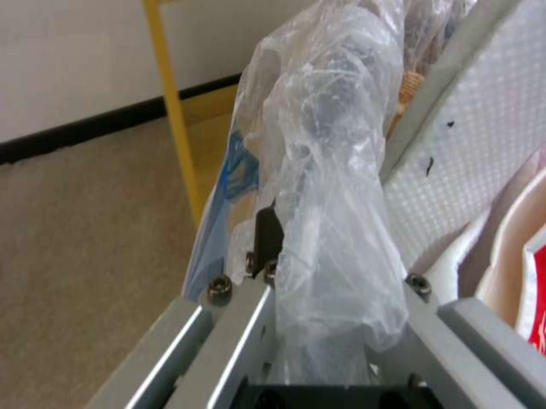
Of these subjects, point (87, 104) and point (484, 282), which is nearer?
point (484, 282)

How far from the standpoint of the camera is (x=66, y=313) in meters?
0.497

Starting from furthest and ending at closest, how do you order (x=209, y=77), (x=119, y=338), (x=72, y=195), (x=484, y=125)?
1. (x=209, y=77)
2. (x=72, y=195)
3. (x=119, y=338)
4. (x=484, y=125)

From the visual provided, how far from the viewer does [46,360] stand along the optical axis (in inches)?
17.86

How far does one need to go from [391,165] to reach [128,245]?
587 mm

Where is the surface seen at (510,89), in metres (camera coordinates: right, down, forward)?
(0.085, -0.030, 0.099)

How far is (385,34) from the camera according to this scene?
0.099 metres

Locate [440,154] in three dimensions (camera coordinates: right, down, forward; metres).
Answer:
(0.065, -0.014, 0.108)

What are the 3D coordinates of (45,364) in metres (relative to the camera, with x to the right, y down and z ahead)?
(-0.375, 0.202, 0.451)

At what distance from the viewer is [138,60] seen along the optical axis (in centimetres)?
71.4

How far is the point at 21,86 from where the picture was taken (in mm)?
643

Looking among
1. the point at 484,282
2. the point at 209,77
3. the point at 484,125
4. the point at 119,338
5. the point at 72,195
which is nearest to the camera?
the point at 484,125

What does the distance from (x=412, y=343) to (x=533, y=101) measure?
3.44 inches

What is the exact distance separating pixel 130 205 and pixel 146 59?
0.297 meters

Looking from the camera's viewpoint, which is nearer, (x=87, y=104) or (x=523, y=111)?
(x=523, y=111)

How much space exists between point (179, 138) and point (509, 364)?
1.149 ft

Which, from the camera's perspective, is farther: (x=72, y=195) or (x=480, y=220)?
(x=72, y=195)

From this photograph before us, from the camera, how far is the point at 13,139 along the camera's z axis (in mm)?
686

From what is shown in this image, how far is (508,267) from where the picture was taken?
0.131 metres

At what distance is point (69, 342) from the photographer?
47.0 cm

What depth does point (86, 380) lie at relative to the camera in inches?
17.22

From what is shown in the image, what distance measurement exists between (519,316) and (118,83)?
2.745 feet

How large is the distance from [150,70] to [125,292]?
45.2 centimetres
